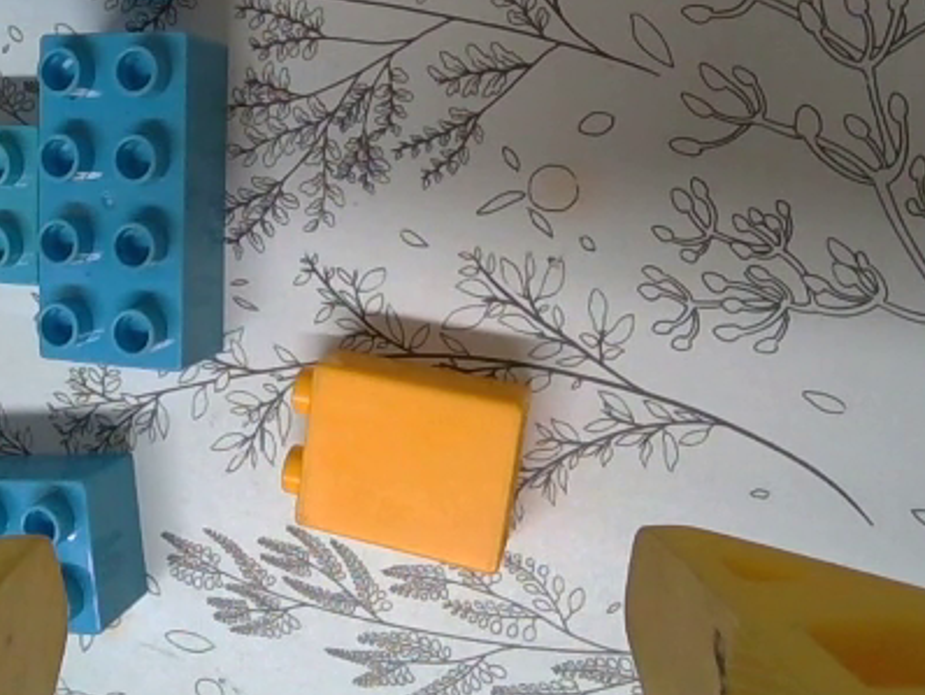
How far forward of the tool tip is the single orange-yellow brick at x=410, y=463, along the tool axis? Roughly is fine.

6cm.

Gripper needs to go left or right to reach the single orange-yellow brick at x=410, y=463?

Right.

